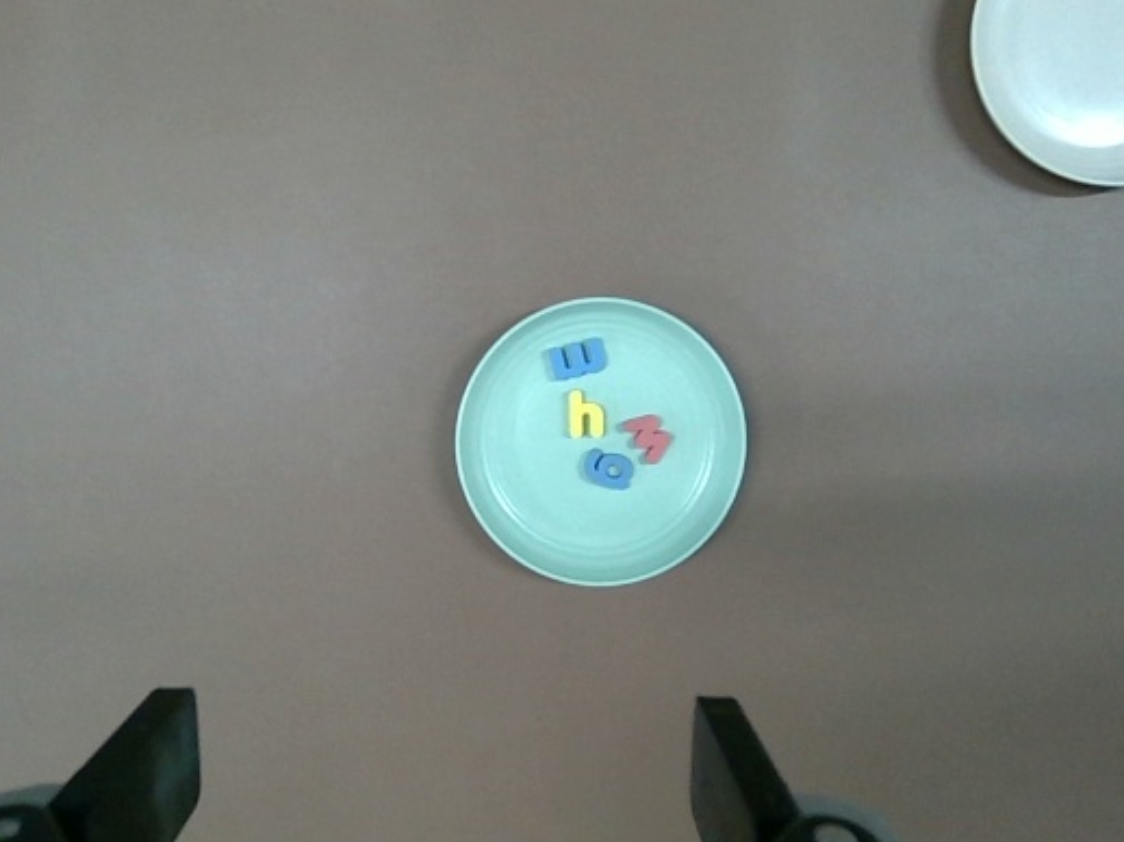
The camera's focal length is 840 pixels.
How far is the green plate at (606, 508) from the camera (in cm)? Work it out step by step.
Physical span ≈ 19.8 cm
Edge pixels: (456, 441), (745, 441)
Span in pixels = 745 - 456 = 289 px
Distance from the camera = focal length · physical span / span in pixels = 840 · 19.8 / 289 = 57.6 cm
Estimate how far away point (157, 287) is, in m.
0.605
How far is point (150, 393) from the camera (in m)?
0.612
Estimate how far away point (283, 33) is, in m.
0.588
